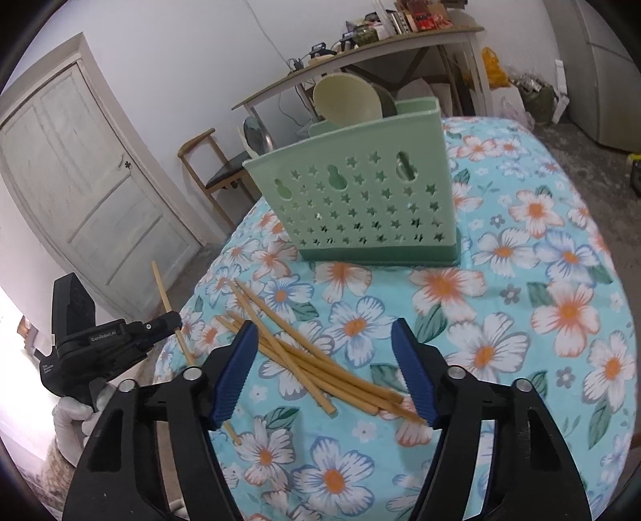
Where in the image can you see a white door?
[80, 180]

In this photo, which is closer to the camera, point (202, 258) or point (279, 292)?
point (279, 292)

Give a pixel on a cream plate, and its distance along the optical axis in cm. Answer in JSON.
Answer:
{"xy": [346, 100], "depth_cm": 17.1}

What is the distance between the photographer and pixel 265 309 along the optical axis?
0.851 feet

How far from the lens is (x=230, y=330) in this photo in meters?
0.265

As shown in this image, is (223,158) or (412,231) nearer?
(412,231)

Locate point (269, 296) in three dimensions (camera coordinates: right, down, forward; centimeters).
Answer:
(-6.6, 3.7, 27.2)

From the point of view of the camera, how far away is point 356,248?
247mm

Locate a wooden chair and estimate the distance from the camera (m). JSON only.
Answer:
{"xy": [216, 168], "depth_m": 1.492}

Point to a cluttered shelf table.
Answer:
(360, 43)

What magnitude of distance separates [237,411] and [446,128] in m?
0.491

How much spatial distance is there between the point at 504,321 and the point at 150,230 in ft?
6.008

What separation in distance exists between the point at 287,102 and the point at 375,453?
245.1 cm

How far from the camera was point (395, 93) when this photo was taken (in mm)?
1149

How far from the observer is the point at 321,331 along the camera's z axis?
0.217 m

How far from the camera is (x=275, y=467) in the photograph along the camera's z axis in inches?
5.68

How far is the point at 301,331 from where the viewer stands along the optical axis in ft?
0.739

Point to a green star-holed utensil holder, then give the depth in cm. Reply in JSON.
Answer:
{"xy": [360, 200], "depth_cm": 20.0}

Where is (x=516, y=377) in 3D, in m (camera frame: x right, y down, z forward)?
(0.130, 0.078, 0.118)

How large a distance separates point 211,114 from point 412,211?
1.795 m

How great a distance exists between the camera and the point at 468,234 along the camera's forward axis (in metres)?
0.220

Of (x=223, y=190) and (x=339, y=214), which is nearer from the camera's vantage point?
(x=339, y=214)
